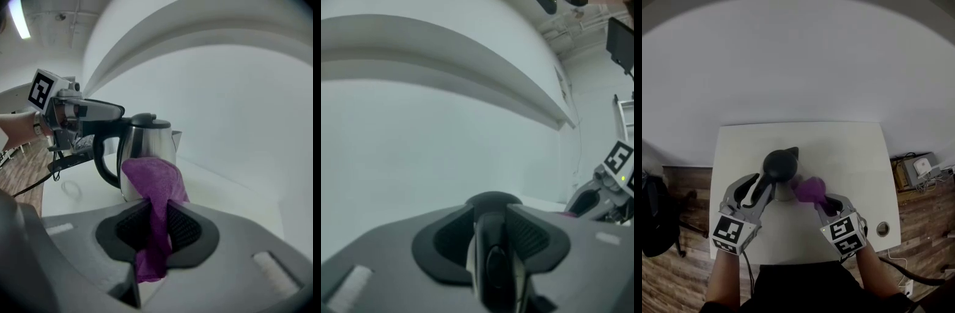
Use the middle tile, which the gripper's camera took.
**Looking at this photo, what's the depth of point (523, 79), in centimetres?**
43.2 centimetres.

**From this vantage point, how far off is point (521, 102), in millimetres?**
612 millimetres.

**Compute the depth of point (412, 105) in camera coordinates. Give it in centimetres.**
30.5 centimetres.

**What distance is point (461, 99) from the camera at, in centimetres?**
39.6 centimetres.

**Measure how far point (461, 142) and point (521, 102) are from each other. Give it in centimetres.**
50.7 centimetres.

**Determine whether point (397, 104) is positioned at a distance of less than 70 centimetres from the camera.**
Yes.

